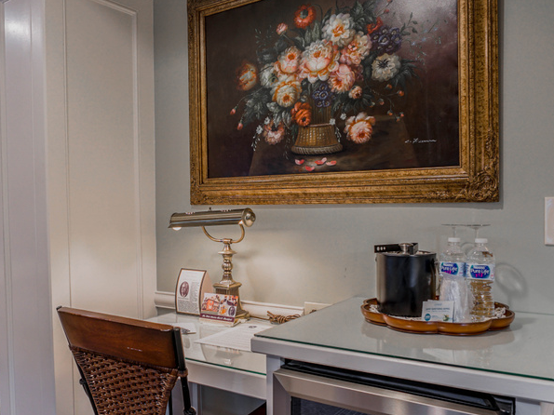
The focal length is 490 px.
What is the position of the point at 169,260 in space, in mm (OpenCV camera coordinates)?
(-509, 251, 2288)

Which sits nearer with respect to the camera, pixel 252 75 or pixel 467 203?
pixel 467 203

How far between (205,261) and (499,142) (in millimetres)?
1278

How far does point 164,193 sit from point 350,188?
95 centimetres

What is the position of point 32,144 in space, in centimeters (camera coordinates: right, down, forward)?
(-95, -24, 187)

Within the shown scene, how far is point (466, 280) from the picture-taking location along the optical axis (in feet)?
4.20

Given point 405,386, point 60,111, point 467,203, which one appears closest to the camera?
point 405,386

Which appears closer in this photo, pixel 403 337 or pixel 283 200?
pixel 403 337

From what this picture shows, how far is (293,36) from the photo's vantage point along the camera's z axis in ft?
6.34

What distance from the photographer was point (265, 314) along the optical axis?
2.00 m

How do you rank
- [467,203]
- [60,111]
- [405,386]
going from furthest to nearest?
[60,111]
[467,203]
[405,386]

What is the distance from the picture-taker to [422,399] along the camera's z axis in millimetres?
1009

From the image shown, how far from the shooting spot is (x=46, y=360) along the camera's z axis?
6.06 ft

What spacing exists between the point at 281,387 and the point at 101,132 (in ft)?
4.53

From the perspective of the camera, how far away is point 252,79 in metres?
2.03

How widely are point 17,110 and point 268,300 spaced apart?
4.19ft

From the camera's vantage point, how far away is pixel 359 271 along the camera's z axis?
1.78 m

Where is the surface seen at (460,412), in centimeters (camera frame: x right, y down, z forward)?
(36, 40, 95)

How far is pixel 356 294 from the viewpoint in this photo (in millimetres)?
1784

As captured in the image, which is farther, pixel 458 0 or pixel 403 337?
pixel 458 0

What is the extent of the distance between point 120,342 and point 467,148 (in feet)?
3.91

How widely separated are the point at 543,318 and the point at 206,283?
123cm

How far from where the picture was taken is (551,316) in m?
1.45
